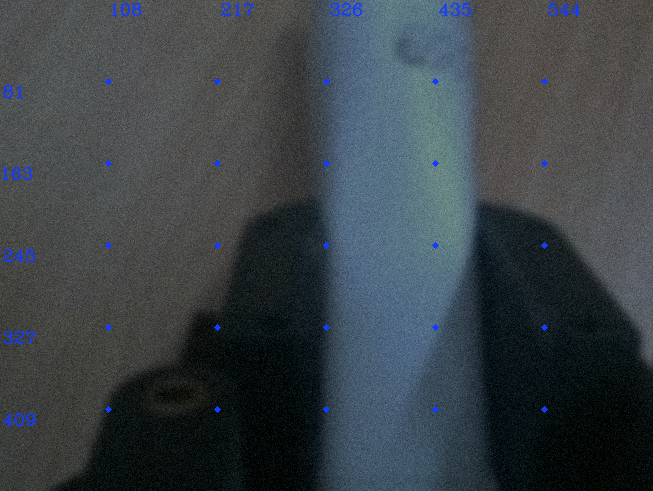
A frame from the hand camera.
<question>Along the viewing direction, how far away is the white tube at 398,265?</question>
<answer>about 87 millimetres</answer>
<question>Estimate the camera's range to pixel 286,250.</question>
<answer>about 86 millimetres</answer>
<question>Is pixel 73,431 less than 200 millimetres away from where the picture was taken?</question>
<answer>yes</answer>
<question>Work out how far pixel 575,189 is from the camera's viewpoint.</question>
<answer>about 122 millimetres</answer>
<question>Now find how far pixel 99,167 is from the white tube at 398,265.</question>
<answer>about 55 millimetres</answer>
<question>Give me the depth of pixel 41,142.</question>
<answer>about 120 millimetres</answer>
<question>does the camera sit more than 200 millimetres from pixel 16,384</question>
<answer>no</answer>
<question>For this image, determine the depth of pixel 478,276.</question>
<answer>about 90 millimetres</answer>
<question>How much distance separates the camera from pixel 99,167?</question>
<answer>about 119 millimetres</answer>
